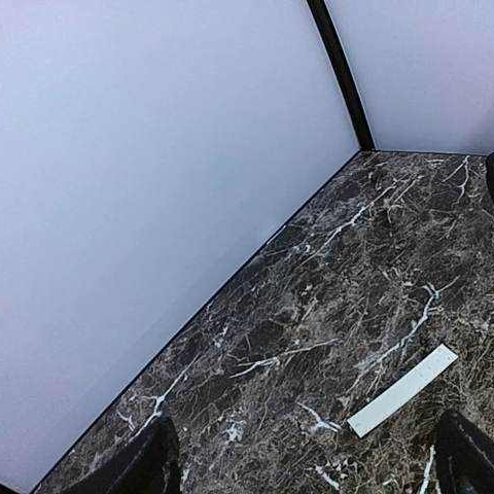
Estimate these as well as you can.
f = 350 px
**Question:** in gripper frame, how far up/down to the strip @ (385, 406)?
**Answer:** down: 9.0 inches

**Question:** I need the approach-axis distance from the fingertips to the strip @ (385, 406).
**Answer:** around 8.0 inches

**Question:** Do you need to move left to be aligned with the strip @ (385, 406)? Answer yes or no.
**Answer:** no

